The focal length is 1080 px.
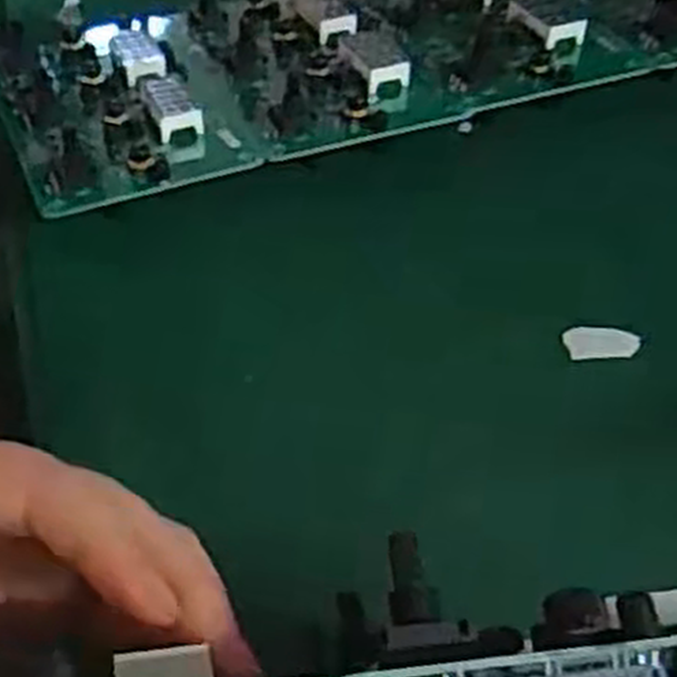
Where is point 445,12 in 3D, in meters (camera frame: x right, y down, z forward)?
(0.052, -0.167, 0.578)

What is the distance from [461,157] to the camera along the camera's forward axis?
1.961 feet

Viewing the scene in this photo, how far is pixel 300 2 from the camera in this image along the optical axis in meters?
0.58

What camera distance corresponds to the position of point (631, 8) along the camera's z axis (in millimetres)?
577

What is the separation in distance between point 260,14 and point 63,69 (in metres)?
0.11

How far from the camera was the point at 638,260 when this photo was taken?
584 mm

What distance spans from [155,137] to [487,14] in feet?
0.63

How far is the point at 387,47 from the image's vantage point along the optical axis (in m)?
0.55

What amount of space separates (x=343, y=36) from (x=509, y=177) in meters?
0.12

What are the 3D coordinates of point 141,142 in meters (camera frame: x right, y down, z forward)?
(-0.089, -0.088, 0.482)

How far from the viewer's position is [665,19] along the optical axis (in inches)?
22.36

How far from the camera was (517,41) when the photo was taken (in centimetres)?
54.5

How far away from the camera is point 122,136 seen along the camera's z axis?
0.48 m

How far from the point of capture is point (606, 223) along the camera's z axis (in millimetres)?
578

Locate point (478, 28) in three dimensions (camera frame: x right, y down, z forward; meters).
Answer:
(0.067, -0.154, 0.562)
